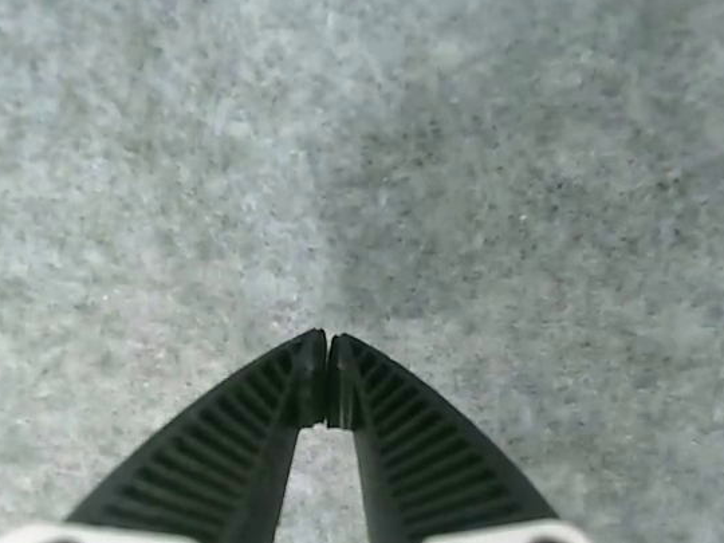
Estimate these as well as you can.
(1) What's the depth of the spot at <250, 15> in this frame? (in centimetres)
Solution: Its depth is about 11.2cm.
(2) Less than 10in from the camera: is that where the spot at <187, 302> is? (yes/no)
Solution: yes
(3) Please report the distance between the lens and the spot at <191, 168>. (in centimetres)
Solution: I'd estimate 12.1cm.
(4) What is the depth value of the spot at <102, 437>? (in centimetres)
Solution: Close to 14.1cm.
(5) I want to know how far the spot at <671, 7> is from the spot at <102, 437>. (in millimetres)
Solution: About 148mm apart.
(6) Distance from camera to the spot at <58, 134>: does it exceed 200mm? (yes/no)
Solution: no
